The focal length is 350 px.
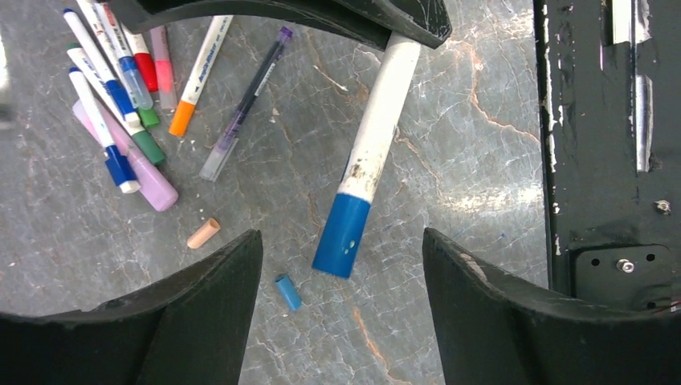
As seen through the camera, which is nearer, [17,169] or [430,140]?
[430,140]

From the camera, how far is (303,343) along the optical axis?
1.049 ft

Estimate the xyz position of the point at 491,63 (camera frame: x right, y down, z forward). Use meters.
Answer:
(0.113, -0.100, 0.267)

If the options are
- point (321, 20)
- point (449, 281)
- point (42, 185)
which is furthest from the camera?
point (42, 185)

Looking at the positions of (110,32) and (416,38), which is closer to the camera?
(416,38)

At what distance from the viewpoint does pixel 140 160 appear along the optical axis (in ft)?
0.95

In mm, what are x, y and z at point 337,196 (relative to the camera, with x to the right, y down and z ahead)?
(-3, 1, 134)

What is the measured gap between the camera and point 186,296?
0.08 metres

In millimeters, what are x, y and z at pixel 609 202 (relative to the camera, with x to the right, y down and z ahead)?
(208, 7, 271)

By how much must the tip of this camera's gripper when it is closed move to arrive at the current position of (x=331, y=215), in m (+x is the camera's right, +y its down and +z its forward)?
(-0.004, -0.010, -0.017)

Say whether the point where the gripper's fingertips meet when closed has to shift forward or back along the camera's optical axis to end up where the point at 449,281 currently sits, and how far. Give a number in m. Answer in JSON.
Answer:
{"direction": "back", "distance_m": 0.039}

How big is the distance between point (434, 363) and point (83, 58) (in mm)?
402

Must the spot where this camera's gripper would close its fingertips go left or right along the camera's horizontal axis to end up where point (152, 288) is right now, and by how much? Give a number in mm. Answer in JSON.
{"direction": "left", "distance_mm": 47}

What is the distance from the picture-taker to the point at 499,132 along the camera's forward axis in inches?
10.79

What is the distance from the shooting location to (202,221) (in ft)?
1.02

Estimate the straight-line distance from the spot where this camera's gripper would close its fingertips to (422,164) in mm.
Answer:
155

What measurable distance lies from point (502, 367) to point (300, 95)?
0.25m

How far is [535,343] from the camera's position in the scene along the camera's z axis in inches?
2.41

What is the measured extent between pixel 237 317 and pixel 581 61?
0.968 ft

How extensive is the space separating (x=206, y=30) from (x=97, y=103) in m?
0.11

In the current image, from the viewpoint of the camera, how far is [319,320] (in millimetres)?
314

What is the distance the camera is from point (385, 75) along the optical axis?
14.4 centimetres

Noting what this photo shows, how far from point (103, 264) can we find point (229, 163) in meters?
0.16

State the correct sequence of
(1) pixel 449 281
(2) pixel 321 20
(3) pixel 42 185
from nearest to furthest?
(1) pixel 449 281, (2) pixel 321 20, (3) pixel 42 185

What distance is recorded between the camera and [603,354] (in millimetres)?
49

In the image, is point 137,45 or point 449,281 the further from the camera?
point 137,45

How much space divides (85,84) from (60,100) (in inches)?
1.79
